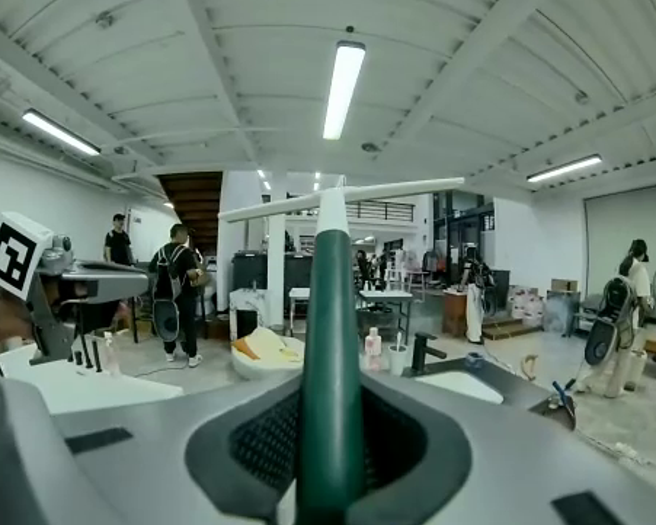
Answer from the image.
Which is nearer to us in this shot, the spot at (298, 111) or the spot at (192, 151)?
spot at (298, 111)
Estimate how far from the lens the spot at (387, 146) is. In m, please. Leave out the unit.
2.79
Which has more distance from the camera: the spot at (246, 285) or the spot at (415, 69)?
spot at (246, 285)
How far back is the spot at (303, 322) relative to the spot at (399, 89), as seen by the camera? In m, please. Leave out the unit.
1.71
